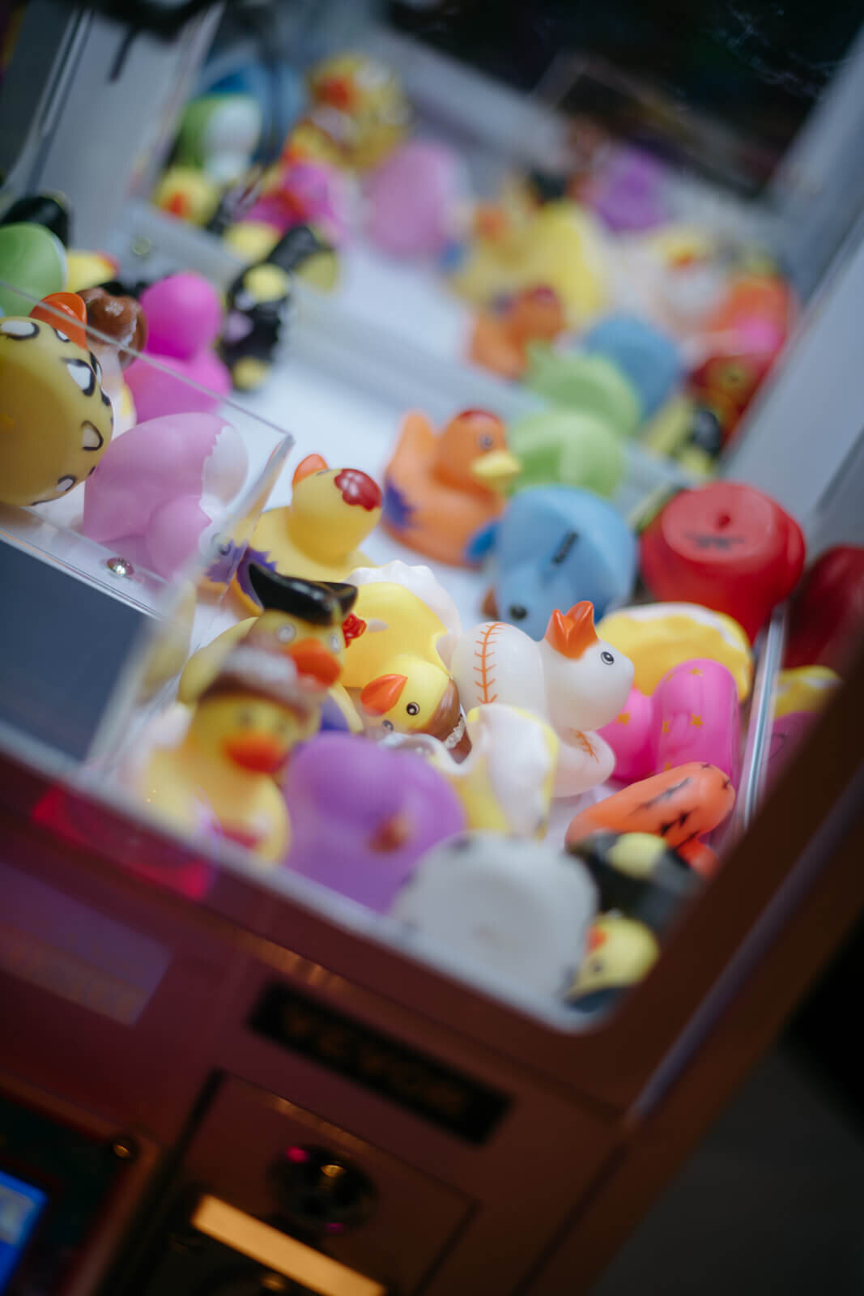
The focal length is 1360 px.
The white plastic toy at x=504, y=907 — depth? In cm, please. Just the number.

29.7

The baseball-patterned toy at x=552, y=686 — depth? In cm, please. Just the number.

37.7

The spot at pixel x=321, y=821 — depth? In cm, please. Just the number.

30.3

